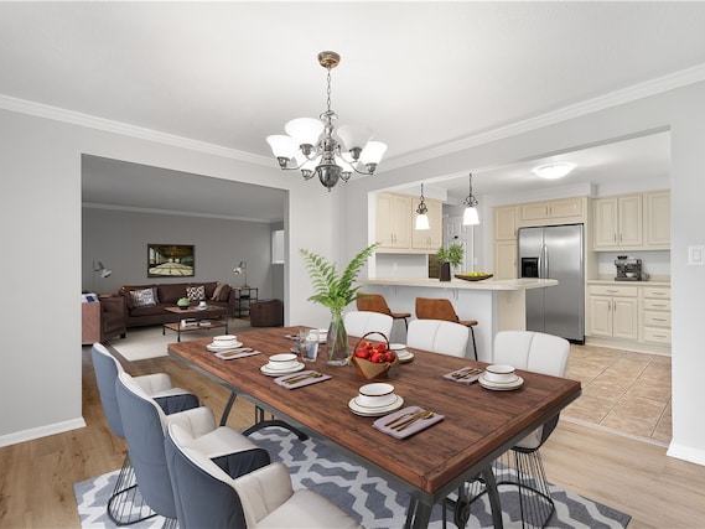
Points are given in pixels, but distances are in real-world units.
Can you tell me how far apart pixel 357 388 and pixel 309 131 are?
1334mm

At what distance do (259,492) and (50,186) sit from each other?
294 cm

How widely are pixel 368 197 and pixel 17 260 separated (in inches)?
126

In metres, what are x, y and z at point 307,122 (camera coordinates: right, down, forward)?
(-0.23, -0.75, 2.06)

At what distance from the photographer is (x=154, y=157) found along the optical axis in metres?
3.53

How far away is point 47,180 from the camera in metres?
2.99

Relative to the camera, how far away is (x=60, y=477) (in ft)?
7.71

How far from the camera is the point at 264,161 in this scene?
4.22 meters

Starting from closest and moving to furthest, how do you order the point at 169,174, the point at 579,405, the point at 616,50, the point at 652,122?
1. the point at 616,50
2. the point at 652,122
3. the point at 579,405
4. the point at 169,174

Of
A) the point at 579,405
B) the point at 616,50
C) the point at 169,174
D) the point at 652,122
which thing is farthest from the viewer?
the point at 169,174

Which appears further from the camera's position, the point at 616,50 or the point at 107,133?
the point at 107,133

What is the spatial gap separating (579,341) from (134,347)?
6.72 meters

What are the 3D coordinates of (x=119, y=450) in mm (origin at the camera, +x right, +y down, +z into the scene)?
(-1572, 1259, 2702)

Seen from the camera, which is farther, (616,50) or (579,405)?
(579,405)

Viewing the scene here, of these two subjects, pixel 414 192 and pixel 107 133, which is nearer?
pixel 107 133

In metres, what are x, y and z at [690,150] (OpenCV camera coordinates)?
(2.12, -0.71, 2.33)

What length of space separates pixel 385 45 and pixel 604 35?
1130 millimetres

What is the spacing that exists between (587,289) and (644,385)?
85.3 inches

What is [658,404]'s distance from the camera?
3.20 metres

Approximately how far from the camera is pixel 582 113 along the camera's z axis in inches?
110

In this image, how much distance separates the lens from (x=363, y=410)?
129 cm

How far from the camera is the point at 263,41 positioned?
2060 millimetres

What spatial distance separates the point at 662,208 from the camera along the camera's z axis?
510 centimetres
